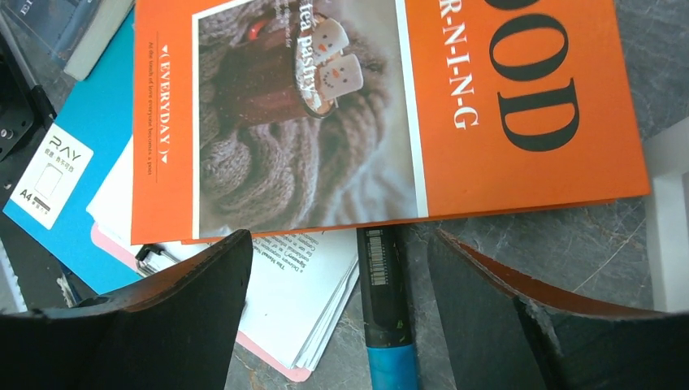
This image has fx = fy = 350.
Query: Say the depth of point (150, 114).
1. 51 millimetres 2. 229 millimetres 3. 486 millimetres 4. 108 millimetres
Result: 2.
Query: the depth at point (365, 65)?
1. 38 millimetres 2. 83 millimetres 3. 181 millimetres
Result: 3.
Query: I want the depth gap: how far behind point (476, 326) is point (253, 370)?
1. 148 millimetres 2. 93 millimetres 3. 235 millimetres
Result: 1.
